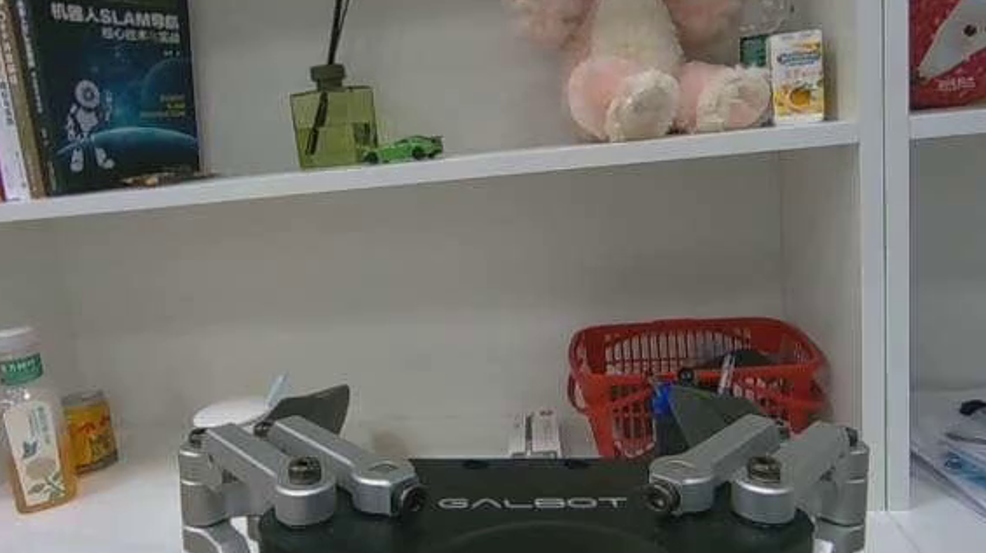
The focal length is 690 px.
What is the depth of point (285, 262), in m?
0.358
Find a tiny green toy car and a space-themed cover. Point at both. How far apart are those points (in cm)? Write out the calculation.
Tiny green toy car: pixel (405, 149), depth ≈ 27.2 cm
Space-themed cover: pixel (102, 21), depth ≈ 29.9 cm
Difference in the image plane ≈ 14.9 cm
Depth difference = 29.9 − 27.2 = 2.7 cm
Total distance = √(difference in the image plane² + depth difference²) = √(14.9² + 2.7²) = 15.1 cm
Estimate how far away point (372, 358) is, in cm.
36.0
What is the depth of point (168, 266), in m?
0.369
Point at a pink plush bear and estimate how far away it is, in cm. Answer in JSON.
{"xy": [615, 0], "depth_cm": 26.6}
